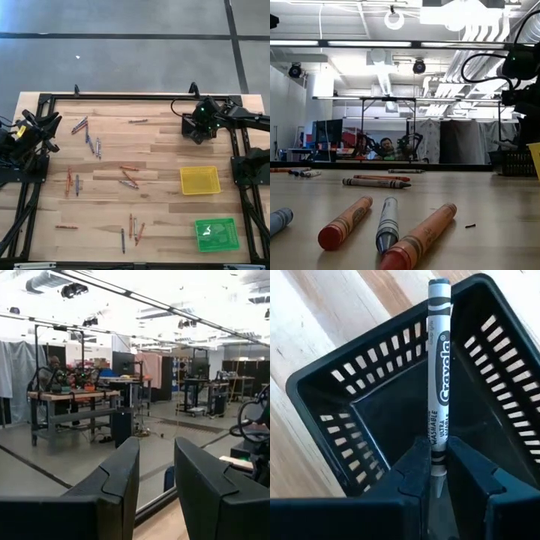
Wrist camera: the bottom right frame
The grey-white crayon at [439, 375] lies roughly 3.9 centimetres from the fingertips.
